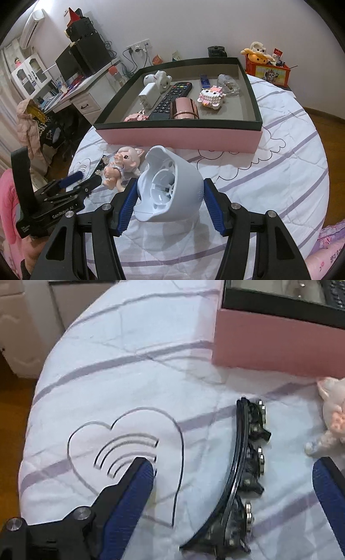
camera distance: the spot at pixel (261, 483) less than the spot at pixel (316, 373)? True or false?
True
How far does the camera sit from the spot at pixel (45, 473)? Tell me briefly.
Looks like 132 millimetres.
At what distance from the camera does the spot at pixel (265, 393) appear? Tell me briefly.
Maybe 155 millimetres.
